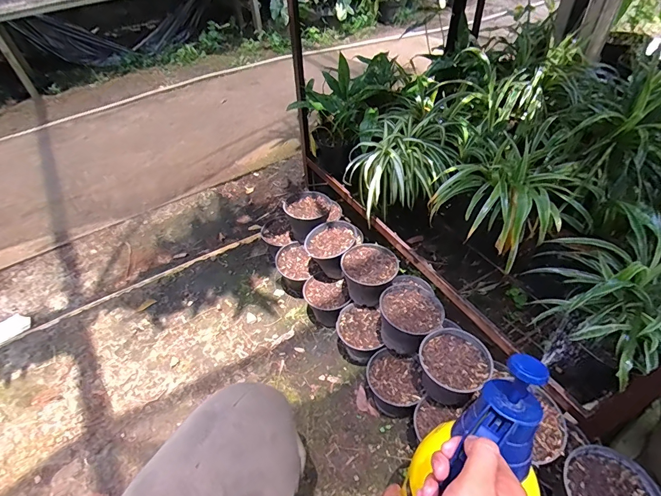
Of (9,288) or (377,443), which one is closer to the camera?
(377,443)

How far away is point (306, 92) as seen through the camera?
1.034 meters

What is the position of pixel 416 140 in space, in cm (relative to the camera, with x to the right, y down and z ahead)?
(21.2, -26.7, 92.2)

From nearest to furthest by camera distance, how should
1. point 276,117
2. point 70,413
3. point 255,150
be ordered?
point 70,413, point 255,150, point 276,117

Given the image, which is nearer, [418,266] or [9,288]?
[418,266]

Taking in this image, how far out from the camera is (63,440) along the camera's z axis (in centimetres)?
77.9

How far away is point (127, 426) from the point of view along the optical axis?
31.14 inches

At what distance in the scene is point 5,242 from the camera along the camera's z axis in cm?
125.6

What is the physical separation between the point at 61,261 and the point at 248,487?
108.3cm

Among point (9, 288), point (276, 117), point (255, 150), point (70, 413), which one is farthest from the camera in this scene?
point (276, 117)

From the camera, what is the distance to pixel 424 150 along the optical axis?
2.983 feet

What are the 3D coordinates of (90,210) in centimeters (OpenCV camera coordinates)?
(-84.9, -13.1, 131.5)

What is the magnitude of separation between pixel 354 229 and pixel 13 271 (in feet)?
3.539

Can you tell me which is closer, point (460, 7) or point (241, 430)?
point (241, 430)

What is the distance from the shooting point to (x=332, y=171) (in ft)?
3.873

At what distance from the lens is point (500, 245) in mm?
756

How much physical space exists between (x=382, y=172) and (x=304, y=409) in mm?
573

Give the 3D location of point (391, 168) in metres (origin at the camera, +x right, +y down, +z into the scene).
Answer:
(0.149, -0.193, 0.905)

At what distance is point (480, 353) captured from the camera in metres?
0.675

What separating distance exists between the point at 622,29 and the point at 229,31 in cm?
211.8

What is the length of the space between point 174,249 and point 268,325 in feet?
1.464

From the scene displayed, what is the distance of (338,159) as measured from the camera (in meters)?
1.135

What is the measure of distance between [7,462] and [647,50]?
2177 millimetres
